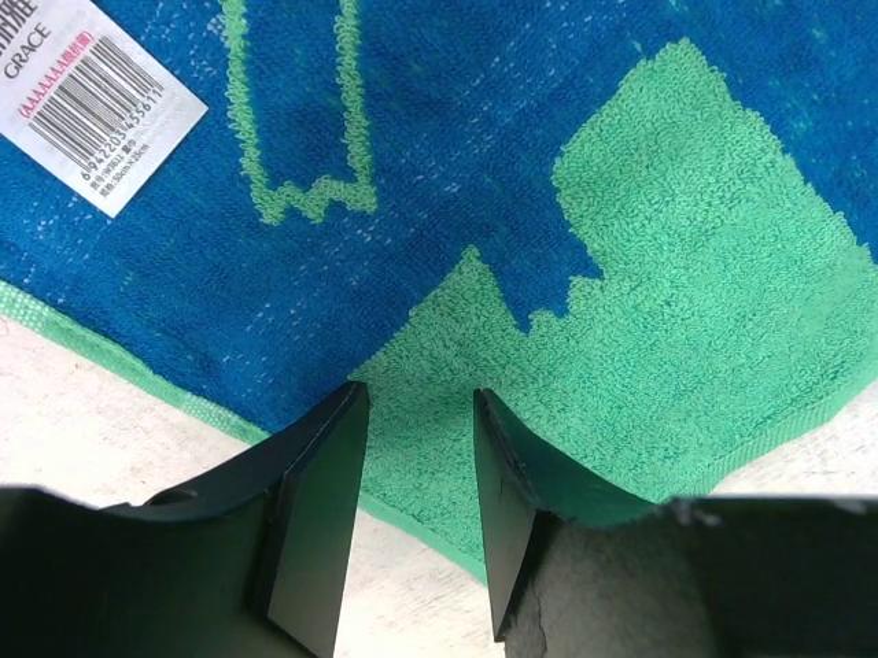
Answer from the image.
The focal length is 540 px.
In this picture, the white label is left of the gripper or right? Left.
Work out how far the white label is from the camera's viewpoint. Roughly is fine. 0.11 m.
